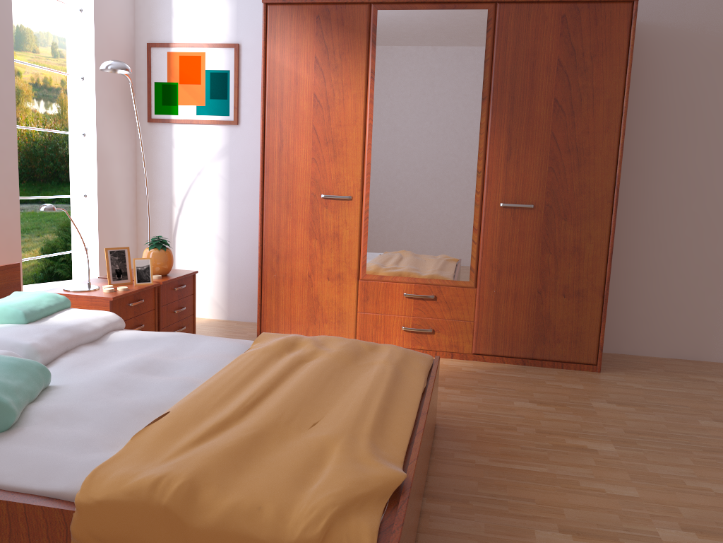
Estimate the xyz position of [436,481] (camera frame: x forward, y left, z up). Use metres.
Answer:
(2.16, -0.26, -0.72)

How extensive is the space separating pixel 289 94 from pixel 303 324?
4.43ft

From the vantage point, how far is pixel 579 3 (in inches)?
128

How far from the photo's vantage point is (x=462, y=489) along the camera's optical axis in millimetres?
2104

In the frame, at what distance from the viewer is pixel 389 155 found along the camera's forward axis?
3.54m

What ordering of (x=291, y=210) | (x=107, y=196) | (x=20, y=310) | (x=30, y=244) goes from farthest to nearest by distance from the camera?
(x=30, y=244) > (x=107, y=196) > (x=291, y=210) > (x=20, y=310)

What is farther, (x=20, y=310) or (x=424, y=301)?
(x=424, y=301)

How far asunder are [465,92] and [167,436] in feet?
8.26

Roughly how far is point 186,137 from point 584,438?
312 centimetres

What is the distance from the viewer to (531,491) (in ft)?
6.94

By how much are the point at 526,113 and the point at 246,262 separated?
2060 mm

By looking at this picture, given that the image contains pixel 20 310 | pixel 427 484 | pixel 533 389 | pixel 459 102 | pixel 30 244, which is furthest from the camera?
pixel 30 244

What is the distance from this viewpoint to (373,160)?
356 centimetres

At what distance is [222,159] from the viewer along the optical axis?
4.21m

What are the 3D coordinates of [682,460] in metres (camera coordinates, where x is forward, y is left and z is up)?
(2.40, -1.23, -0.73)

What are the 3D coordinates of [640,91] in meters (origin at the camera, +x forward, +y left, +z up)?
(3.69, -1.64, 1.06)

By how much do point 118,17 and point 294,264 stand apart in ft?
6.47

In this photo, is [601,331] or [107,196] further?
[107,196]

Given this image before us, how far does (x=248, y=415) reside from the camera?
1805 millimetres

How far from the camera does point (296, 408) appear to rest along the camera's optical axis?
1.86 meters

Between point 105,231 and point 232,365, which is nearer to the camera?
point 232,365

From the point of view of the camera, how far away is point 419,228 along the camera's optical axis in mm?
3570

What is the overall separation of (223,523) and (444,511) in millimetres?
883
